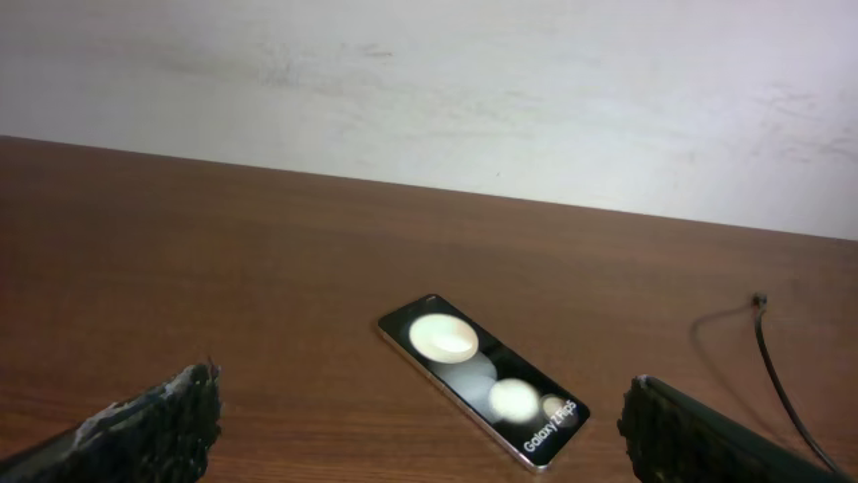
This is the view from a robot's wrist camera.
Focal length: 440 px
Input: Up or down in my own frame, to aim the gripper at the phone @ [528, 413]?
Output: down
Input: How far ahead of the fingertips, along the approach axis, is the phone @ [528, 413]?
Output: 14.9 cm
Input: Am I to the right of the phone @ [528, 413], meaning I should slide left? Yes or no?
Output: no
